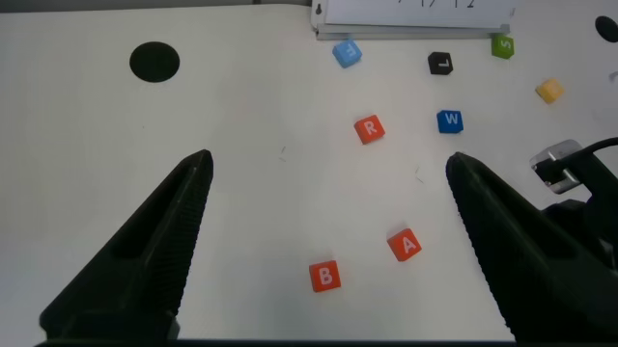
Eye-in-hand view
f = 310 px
[request] What is the camera-relative position of the yellow tile, in inches, with the axes x right, y down, z forward?
[reply] (15.6, -5.2, 19.4)
